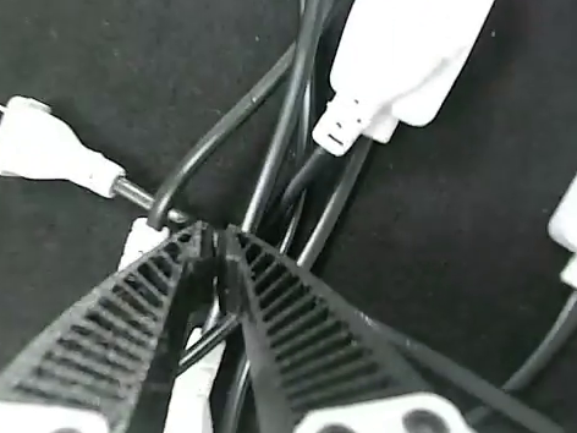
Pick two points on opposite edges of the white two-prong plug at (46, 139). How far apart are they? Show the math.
Actual size ≈ 2.0 cm
Opposite edges: (39, 178), (52, 115)
Size in the image = √((52 - 39)² + (178 - 115)²) = 64 px
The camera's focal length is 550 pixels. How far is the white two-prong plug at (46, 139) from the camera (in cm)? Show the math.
Distance from the camera = focal length · actual size / size in the image = 550 · 2.0 / 64 = 17.2 cm
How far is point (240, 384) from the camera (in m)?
0.153
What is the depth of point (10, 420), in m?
0.075
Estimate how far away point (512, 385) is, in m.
0.139
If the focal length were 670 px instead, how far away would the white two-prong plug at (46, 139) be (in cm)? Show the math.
Distance from the camera = focal length · actual size / size in the image = 670 · 2.0 / 64 = 20.9 cm
